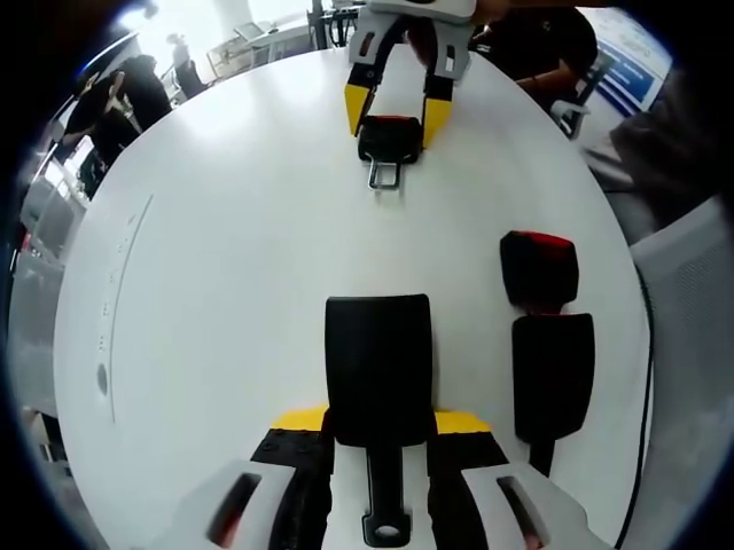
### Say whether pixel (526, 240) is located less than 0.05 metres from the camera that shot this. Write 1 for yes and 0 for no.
0

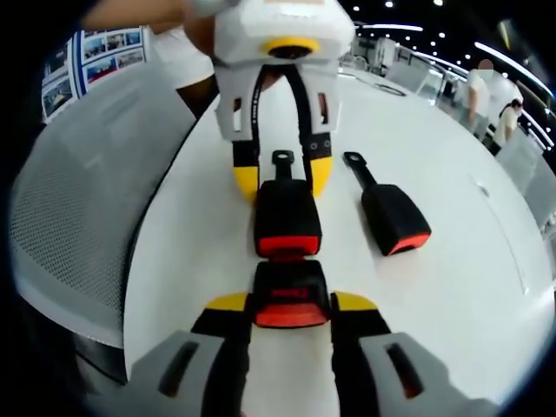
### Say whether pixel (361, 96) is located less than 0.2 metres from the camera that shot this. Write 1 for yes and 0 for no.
0

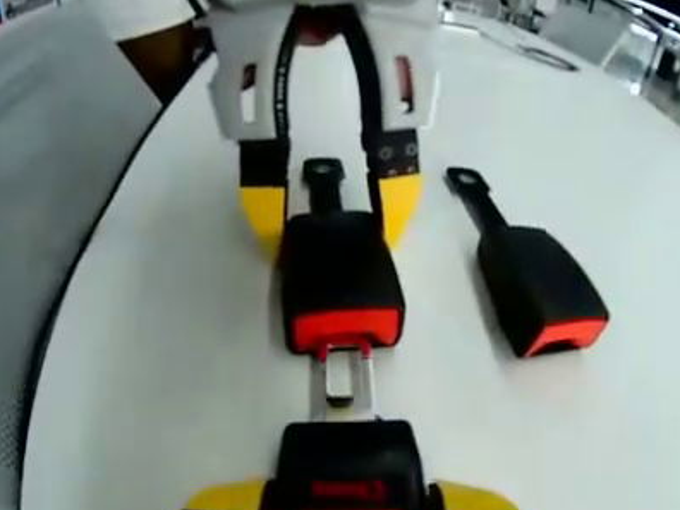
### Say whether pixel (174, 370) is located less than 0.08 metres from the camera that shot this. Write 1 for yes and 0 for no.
0

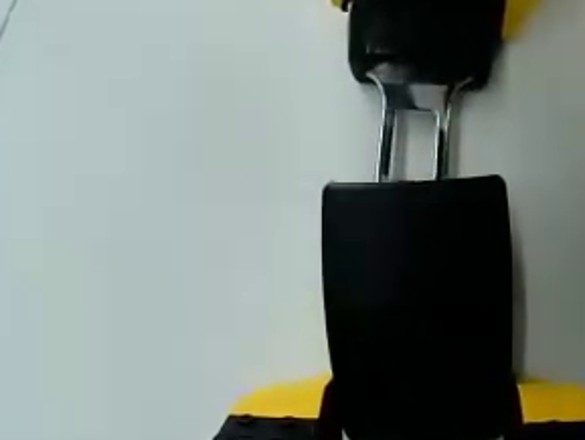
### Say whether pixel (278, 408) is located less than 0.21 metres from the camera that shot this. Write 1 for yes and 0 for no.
1

